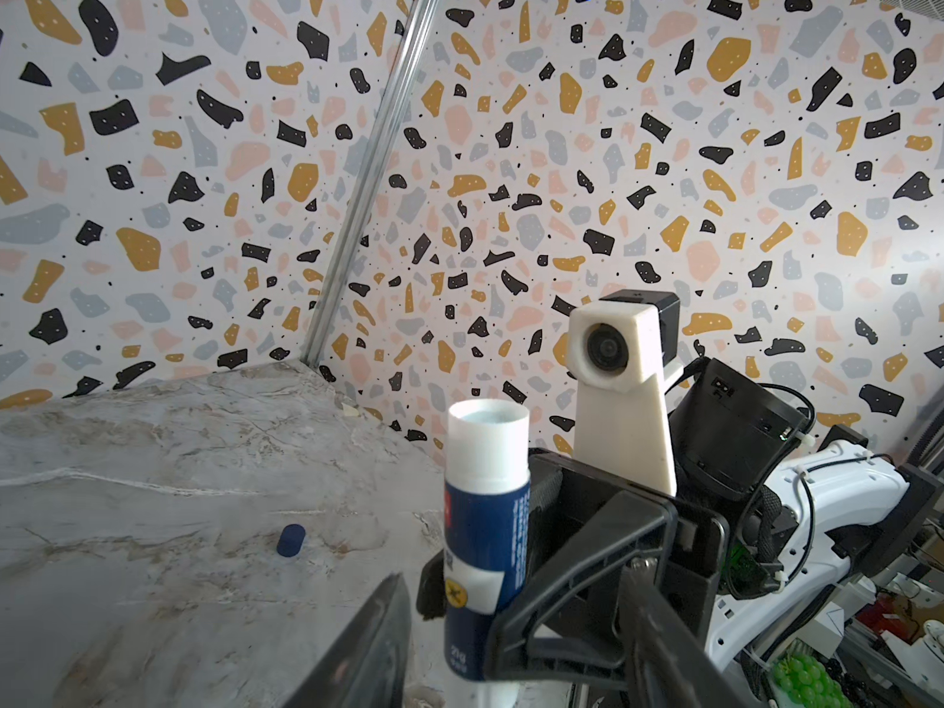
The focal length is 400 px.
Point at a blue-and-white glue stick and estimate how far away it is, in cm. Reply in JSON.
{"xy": [487, 441], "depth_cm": 10.3}
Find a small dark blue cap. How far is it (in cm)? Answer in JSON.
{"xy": [290, 541], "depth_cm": 46.2}
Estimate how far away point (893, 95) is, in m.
0.57
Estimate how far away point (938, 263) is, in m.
0.58
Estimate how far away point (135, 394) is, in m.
0.56
